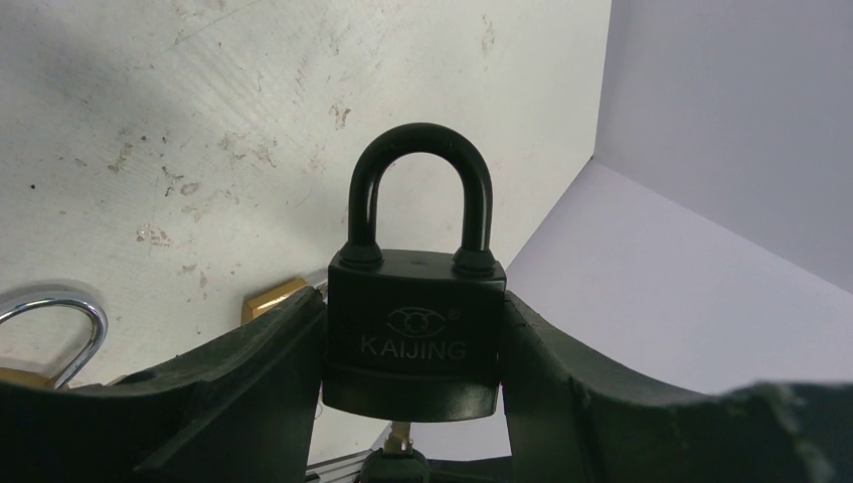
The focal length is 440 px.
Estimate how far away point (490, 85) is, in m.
0.411
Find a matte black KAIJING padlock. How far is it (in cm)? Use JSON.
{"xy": [415, 301], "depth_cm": 12.0}
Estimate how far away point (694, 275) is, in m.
0.786
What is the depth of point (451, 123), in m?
0.398
